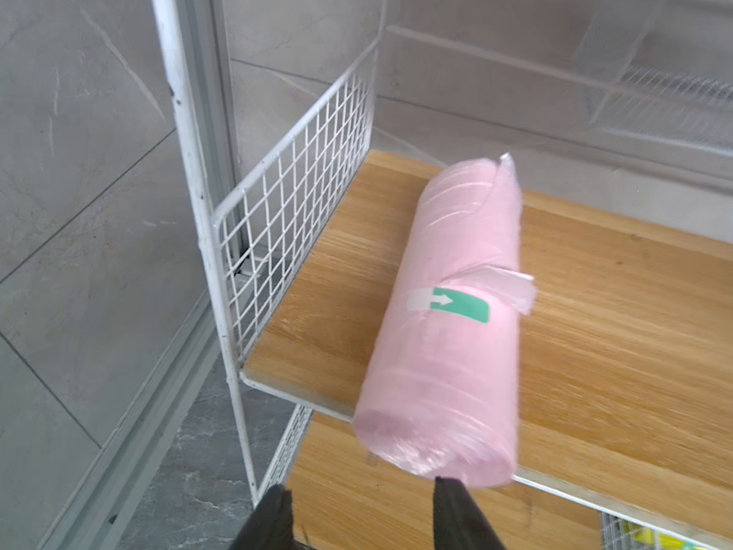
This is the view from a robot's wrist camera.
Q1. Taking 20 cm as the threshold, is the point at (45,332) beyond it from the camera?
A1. yes

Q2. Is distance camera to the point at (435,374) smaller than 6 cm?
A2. no

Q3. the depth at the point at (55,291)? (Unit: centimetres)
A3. 30.1 cm

